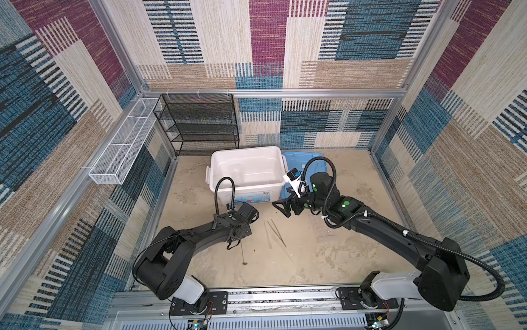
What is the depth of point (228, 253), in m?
0.86
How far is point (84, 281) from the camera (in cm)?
64.3
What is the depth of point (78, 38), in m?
0.64
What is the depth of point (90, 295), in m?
0.66
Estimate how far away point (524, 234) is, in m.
0.54
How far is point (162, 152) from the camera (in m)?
1.15
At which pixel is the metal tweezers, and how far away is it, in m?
(280, 237), 0.901 m
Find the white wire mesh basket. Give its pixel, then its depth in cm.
(114, 167), 71.1 cm
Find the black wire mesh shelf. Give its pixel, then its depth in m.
(191, 121), 1.109 m
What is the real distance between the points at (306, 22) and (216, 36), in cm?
34.0
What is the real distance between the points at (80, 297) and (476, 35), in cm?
146.1
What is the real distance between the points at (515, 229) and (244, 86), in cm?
102.8
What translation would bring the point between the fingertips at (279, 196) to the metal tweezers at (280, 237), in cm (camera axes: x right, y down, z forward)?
0.9, 19.1, 12.3
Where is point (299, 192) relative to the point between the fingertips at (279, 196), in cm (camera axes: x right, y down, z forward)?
5.6, -2.4, -9.8
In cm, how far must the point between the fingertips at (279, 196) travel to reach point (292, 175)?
13.8
